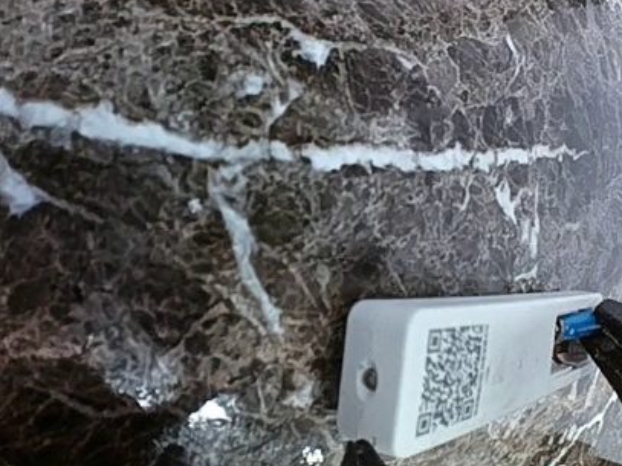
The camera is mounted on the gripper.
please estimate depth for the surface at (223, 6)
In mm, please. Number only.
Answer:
98
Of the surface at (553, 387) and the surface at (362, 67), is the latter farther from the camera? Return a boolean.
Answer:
False
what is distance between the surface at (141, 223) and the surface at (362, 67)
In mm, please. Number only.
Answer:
67
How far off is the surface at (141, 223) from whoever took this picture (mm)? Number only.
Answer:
93
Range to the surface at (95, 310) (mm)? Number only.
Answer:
89
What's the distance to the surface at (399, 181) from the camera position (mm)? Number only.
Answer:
137
